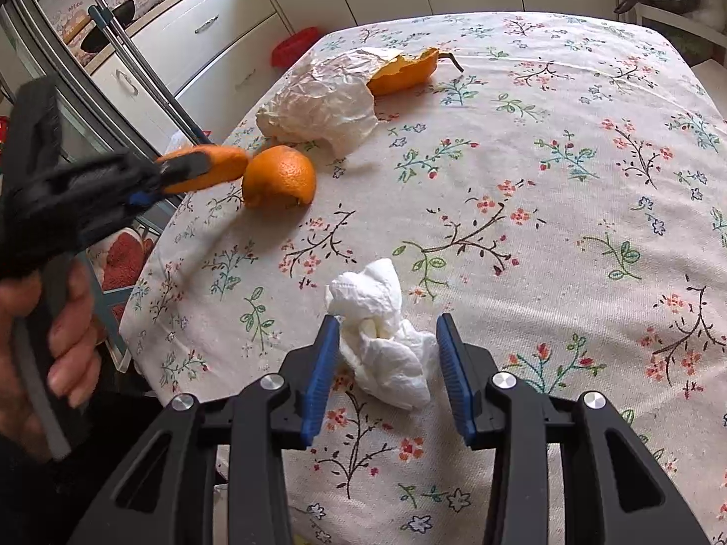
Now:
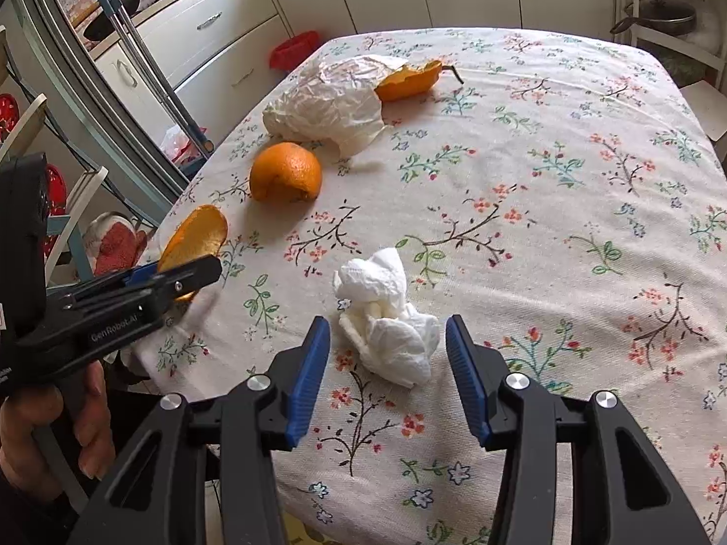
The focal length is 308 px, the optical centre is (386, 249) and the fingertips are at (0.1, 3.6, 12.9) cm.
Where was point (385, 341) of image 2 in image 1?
[380, 363]
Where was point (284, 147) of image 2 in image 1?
[276, 151]
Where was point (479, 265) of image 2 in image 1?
[483, 273]
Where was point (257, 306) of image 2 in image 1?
[252, 321]
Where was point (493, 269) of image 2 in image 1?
[499, 278]
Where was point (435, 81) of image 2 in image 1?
[432, 70]
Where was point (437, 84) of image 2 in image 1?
[435, 74]
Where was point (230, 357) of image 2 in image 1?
[228, 374]
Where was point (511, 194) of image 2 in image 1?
[518, 191]
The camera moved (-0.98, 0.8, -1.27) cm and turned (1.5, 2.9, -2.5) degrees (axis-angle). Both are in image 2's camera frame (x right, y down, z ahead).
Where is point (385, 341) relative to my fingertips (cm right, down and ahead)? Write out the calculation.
Match in image 1: (380, 363)
Lens distortion: too large to triangulate
Depth ≈ 11.9 cm
Right of the camera ≈ -0.1 cm
Down from the camera ≈ 3.7 cm
From the fingertips = (right, down, depth) - fingertips = (-0.1, 3.7, 11.9) - (0.1, 3.6, 12.9) = (-0.2, 0.1, -1.0) cm
Between the fingers? yes
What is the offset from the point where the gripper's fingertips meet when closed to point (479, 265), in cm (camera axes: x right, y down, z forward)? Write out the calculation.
Match in image 1: (483, 273)
Lens distortion: small
With the camera's turn undone = (483, 273) rotated by (-1.5, -2.9, 2.5) degrees = (465, 285)
Shift in y = 285 - 265 = 20 px
Pixels from centre = 285 - 249 = 36 px
Depth = (focal length * move down - pixels from centre * move ahead) / shift = (308 * 0.8 - 36 * (-1.27)) / 20 = (246.4 - (-45.72)) / 20 = 292.12 / 20 = 14.6 cm
Right of the camera ≈ 4.6 cm
Down from the camera ≈ 0.8 cm
From the fingertips = (right, down, depth) - fingertips = (4.6, 0.8, 14.6) - (0.1, 3.6, 12.9) = (4.5, -2.8, 1.7) cm
Between the fingers? no
